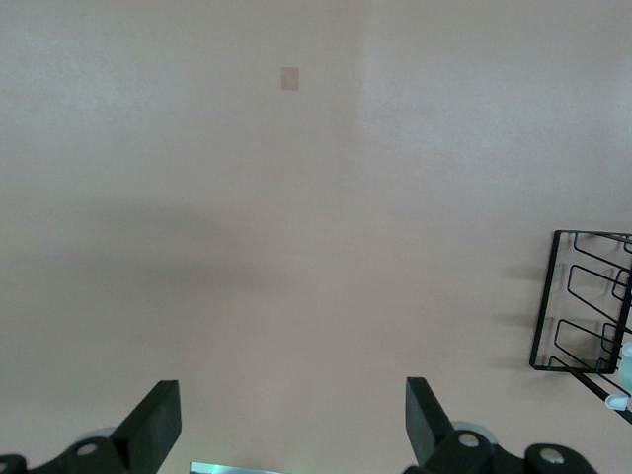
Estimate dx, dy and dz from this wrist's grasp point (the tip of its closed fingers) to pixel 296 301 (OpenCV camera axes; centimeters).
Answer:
(-2.4, 3.0, 42.3)

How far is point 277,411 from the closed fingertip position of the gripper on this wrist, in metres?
0.515

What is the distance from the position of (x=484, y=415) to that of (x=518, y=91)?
0.504 meters

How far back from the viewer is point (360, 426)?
2.073ft

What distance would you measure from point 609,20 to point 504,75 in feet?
0.480

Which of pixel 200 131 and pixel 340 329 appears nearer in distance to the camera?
pixel 200 131

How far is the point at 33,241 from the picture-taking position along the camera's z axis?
22.46 inches

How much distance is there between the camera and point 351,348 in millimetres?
603

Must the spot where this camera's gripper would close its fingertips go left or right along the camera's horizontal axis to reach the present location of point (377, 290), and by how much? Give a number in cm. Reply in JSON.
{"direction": "right", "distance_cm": 9.9}

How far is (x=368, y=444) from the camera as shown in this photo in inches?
25.17

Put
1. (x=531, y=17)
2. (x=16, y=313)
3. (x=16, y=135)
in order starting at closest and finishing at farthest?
(x=531, y=17) < (x=16, y=135) < (x=16, y=313)

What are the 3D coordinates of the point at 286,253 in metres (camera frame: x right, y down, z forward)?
(-0.048, 0.018, 0.572)

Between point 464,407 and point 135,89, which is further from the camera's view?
point 464,407

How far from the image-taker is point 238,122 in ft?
1.747

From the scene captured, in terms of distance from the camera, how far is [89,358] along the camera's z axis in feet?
2.003

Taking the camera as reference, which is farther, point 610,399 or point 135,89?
point 135,89

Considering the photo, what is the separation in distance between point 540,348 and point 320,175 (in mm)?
439

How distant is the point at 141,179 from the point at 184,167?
0.214 feet

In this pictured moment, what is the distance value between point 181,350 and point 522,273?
1.782ft

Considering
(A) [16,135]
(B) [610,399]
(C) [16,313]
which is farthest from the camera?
(C) [16,313]

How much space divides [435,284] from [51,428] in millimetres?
676

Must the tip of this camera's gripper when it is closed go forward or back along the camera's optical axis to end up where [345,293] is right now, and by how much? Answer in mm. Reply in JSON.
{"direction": "forward", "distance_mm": 420}

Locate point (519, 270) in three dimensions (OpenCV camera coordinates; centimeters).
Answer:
(30.4, 4.4, 57.5)

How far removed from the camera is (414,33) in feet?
1.662

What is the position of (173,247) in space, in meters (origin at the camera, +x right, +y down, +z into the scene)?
(-0.218, 0.009, 0.571)

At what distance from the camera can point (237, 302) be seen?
1.931 ft

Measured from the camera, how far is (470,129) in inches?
20.97
